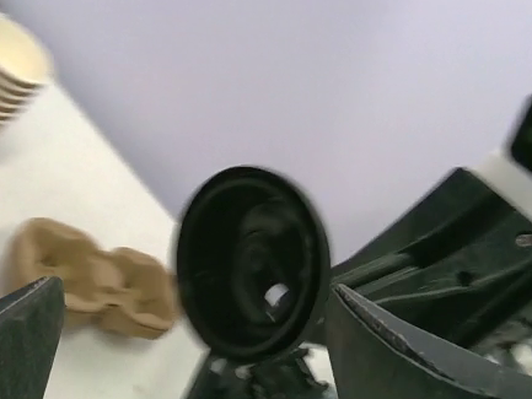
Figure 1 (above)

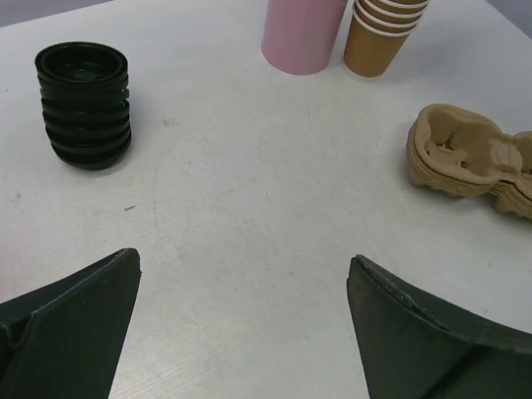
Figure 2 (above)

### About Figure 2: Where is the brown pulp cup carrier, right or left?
right

